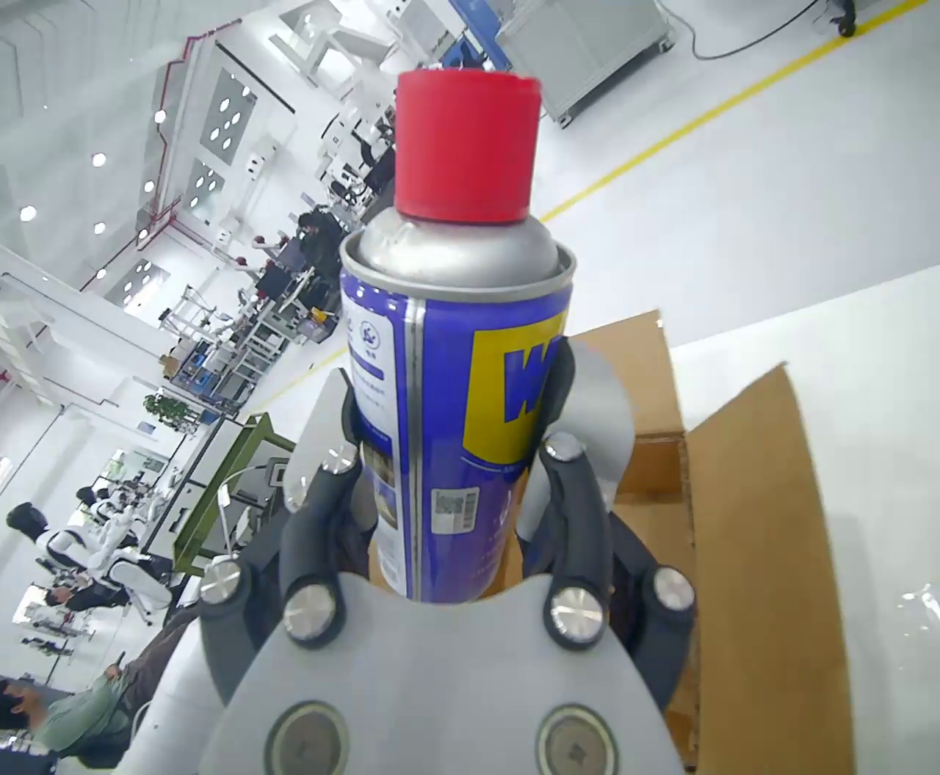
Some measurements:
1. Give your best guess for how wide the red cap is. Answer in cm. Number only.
3.0
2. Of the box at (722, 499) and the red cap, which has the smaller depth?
red cap
